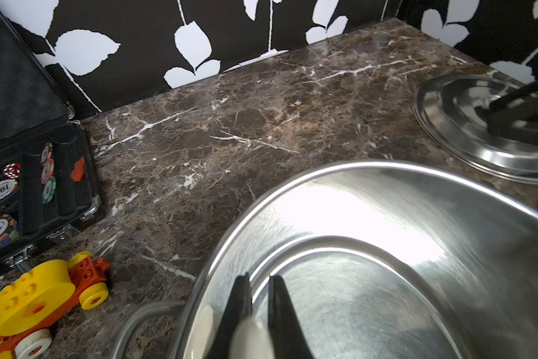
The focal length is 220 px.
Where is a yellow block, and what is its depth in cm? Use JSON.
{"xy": [29, 299], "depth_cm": 21.8}
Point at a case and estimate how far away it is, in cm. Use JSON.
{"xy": [11, 113], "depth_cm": 37.0}
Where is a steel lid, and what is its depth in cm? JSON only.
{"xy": [448, 98], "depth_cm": 44.3}
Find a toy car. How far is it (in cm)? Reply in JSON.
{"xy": [60, 285], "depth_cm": 23.3}
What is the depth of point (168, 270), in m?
0.290
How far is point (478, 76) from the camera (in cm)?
48.1
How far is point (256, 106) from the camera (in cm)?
46.7
